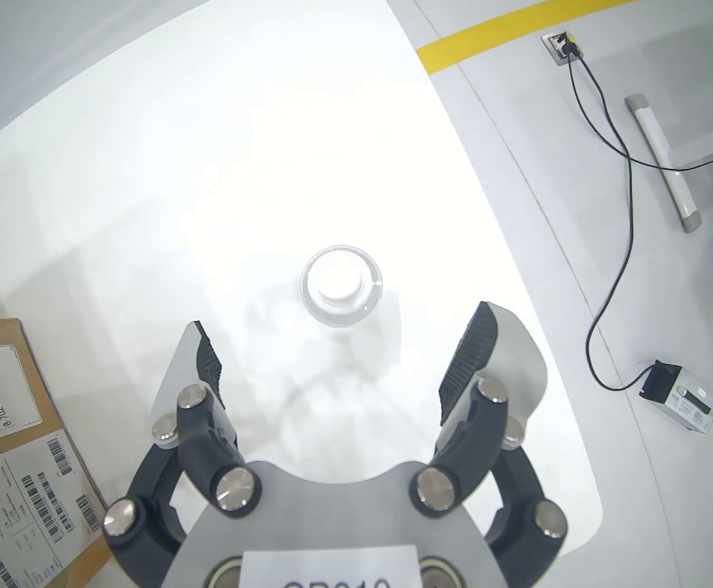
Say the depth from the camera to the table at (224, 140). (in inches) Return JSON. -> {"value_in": 8.7}
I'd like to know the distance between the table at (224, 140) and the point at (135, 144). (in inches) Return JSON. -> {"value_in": 3.1}
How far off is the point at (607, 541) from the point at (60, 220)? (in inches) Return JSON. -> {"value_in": 56.7}
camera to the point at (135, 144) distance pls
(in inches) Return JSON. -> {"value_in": 8.7}
